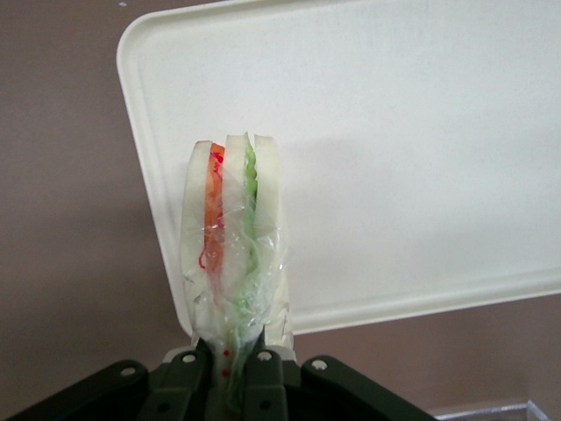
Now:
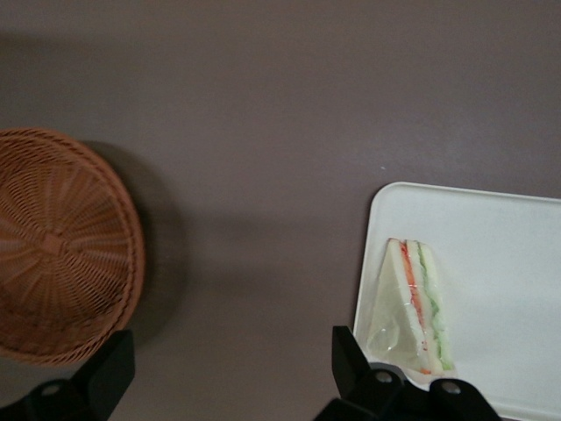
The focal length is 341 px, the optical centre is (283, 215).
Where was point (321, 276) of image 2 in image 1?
[97, 206]
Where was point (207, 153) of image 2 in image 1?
out of view
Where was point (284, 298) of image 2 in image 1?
[59, 254]
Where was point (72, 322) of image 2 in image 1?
out of view
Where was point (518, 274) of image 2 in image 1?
[363, 119]
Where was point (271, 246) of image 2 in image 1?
[5, 183]
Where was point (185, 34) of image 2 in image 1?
out of view
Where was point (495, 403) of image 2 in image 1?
[382, 303]
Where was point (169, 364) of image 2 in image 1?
out of view
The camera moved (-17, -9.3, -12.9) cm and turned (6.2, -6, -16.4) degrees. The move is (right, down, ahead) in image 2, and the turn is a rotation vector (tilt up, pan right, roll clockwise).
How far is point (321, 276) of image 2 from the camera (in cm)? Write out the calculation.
Match in image 1: (97, 206)
Lens distortion: small
Without the rotation = (97, 206) rotated by (-6.2, 6, 16.4) degrees = (146, 197)
Parallax in x = 146 − 321 = -175 px
Pixels from centre = 146 − 283 = -137 px
Depth = (focal length × move right − pixels from centre × move ahead) / parallax = (341 × (-17) − (-137) × (-12.9)) / (-175) = (-5797 − 1767.3) / (-175) = -7564.3 / (-175) = 43.2 cm
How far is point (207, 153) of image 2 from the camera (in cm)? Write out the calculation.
Match in image 1: out of view, so can't triangulate
Depth by eye ≈ 42.9 cm
